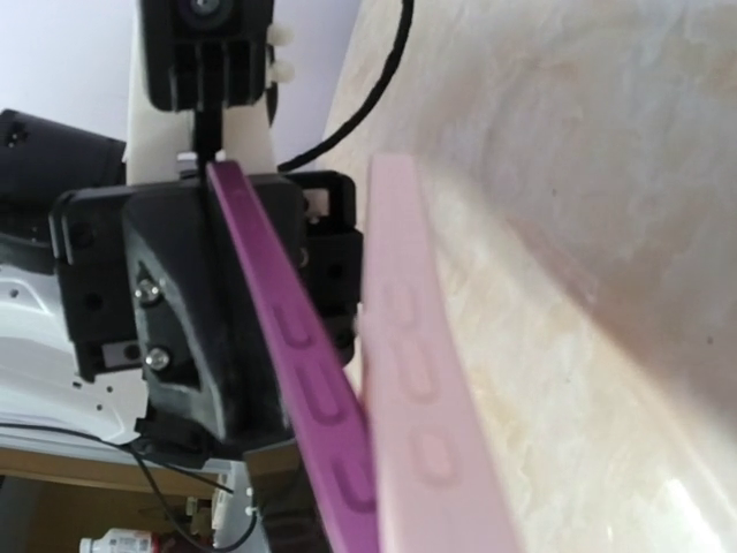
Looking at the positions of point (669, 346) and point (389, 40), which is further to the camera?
point (389, 40)

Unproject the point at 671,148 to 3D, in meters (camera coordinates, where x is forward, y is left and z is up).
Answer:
(0.156, -0.089, 0.037)

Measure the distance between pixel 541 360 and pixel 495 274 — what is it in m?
0.051

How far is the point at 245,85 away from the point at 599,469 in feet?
0.498

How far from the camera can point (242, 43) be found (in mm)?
152

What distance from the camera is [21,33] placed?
0.532 m

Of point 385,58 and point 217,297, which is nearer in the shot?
point 217,297

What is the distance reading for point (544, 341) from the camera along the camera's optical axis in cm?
20.2

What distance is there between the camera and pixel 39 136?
22.6 centimetres

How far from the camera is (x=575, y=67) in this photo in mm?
206

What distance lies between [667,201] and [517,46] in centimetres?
12.6

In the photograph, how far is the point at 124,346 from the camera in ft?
0.618

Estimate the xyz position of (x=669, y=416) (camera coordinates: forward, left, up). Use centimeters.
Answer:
(14.2, -8.1, -3.7)

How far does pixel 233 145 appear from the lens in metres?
0.185

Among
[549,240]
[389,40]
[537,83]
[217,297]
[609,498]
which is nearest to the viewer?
[217,297]

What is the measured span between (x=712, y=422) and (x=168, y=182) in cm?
17.3

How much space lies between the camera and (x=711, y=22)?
0.144 m

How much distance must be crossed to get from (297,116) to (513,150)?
0.428 meters

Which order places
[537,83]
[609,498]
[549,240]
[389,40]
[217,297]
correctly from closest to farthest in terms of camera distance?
[217,297], [609,498], [549,240], [537,83], [389,40]

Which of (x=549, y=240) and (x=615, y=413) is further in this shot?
(x=549, y=240)

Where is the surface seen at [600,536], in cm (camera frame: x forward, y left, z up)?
(15.7, -7.0, -7.6)

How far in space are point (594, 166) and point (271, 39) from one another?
112 millimetres

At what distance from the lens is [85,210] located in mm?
162
